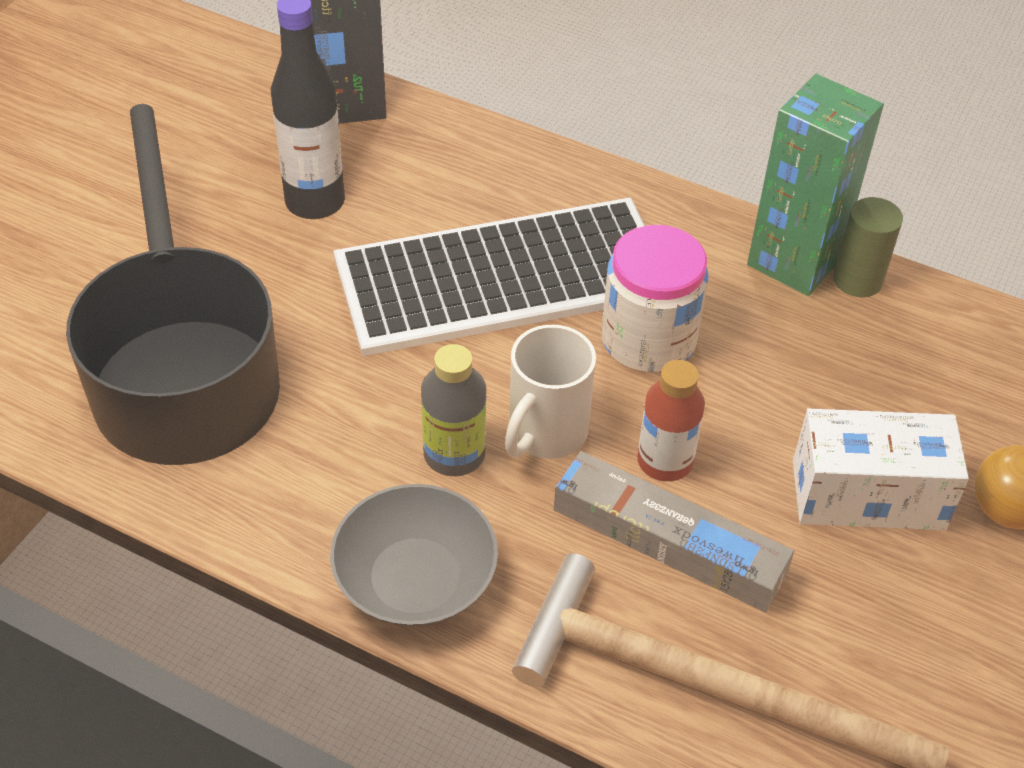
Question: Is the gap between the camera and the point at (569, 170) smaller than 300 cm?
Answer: yes

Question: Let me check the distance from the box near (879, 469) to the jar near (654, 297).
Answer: around 24 cm

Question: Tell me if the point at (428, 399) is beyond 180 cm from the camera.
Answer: no

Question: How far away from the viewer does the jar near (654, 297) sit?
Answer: around 125 cm

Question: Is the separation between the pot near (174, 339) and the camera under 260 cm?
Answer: yes

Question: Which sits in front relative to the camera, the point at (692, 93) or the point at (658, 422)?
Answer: the point at (658, 422)

